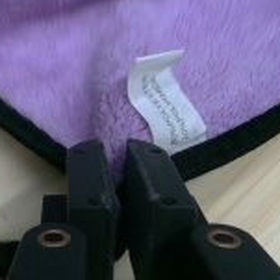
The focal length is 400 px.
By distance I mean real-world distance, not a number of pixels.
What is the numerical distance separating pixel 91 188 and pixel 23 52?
69 mm

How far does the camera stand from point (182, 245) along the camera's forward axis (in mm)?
78

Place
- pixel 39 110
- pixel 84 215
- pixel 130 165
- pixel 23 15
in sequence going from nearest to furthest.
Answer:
pixel 84 215 < pixel 130 165 < pixel 39 110 < pixel 23 15

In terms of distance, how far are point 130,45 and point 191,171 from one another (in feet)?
0.160

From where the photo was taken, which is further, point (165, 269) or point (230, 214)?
point (230, 214)

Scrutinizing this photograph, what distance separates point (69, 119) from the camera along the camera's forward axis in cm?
11.9

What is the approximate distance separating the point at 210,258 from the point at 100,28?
0.098 meters

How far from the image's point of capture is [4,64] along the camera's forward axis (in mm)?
127

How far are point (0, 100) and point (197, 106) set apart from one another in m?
0.061

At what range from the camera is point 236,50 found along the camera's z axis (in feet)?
0.486

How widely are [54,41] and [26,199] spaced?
55 millimetres

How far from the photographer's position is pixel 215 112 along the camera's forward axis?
0.129 metres

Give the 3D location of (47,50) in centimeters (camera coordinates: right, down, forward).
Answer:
(-3.2, -3.0, 13.3)

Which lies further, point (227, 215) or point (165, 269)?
point (227, 215)

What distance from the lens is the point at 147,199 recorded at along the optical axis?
82mm

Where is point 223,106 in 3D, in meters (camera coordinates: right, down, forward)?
(0.025, -0.010, 0.131)

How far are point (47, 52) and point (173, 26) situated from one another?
0.156 feet

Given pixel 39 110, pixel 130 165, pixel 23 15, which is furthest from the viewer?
pixel 23 15

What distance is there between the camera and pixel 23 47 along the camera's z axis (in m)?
0.133

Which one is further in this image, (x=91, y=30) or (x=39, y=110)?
(x=91, y=30)

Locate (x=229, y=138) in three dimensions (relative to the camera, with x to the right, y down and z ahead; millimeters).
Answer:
(25, 0, 124)

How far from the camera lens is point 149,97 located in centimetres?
12.5

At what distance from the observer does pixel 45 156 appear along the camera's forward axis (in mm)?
113
